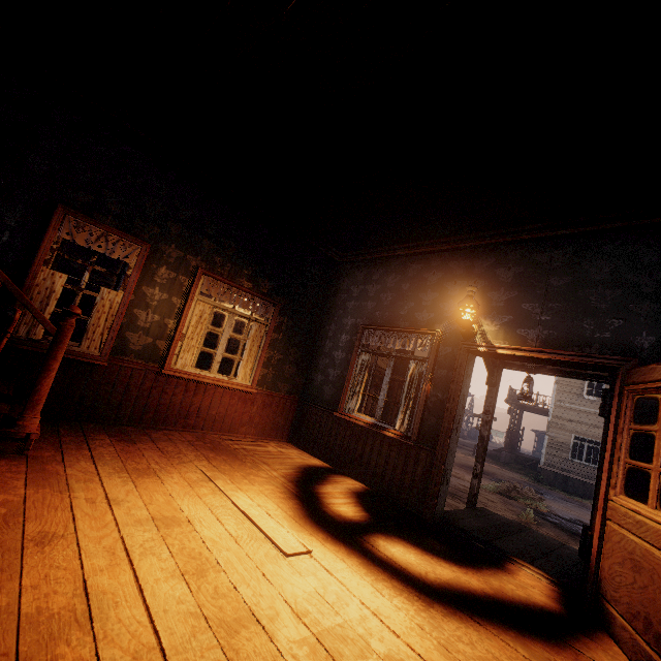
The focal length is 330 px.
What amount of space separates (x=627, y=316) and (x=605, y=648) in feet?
9.32

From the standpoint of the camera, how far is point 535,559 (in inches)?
149

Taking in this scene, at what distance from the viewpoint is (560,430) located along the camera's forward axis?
20.5 metres

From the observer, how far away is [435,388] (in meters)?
4.62

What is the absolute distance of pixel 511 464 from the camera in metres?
23.8

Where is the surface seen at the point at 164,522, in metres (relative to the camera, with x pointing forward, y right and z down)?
(2.46, -1.23, 1.42)

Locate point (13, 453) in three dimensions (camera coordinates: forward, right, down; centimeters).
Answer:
(285, -273, 106)

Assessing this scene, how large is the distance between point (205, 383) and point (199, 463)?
62.6 inches

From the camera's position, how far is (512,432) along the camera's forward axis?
88.2 ft

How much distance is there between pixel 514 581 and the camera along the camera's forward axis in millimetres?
3092

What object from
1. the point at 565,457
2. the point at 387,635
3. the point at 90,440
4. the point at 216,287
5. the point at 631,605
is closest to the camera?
the point at 387,635

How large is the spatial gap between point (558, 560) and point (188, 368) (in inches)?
215

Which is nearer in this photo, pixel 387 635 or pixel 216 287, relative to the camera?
pixel 387 635

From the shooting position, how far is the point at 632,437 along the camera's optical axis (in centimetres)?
297

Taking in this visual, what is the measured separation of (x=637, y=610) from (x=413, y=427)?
2547 millimetres

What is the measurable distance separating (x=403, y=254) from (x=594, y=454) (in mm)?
21497

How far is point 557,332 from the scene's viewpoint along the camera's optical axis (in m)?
3.78

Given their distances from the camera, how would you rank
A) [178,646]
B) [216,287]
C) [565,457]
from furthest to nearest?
[565,457]
[216,287]
[178,646]

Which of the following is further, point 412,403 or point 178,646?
point 412,403

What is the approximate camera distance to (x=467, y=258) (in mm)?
4891

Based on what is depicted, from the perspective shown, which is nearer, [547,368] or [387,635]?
[387,635]

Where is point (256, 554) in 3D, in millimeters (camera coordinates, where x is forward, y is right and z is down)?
(2375, -531, 1607)

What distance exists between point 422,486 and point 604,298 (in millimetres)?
3039
